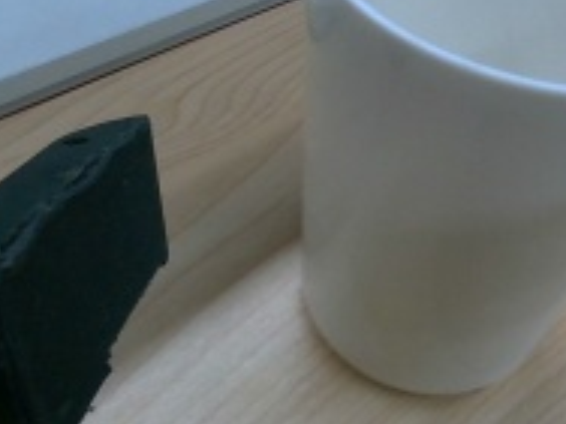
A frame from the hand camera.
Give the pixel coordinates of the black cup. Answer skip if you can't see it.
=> skip
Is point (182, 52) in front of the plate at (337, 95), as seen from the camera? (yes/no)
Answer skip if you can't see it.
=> skip
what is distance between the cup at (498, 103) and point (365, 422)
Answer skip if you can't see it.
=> ~3.7 in
